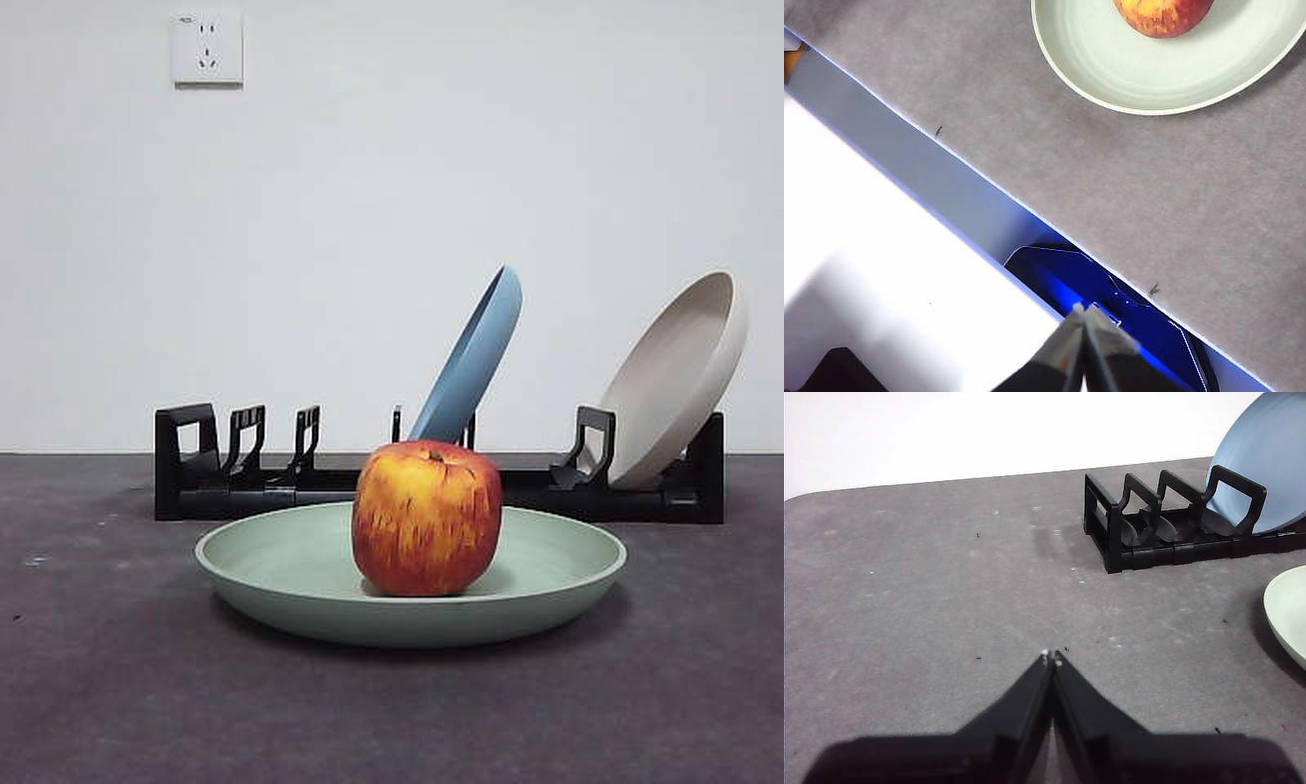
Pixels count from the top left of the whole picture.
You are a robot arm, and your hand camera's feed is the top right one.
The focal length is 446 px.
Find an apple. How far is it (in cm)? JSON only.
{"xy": [1162, 12], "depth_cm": 28.0}
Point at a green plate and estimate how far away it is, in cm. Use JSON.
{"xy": [1157, 80], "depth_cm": 32.2}
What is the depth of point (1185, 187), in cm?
30.9
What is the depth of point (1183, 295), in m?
0.299
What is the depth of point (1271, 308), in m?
0.283
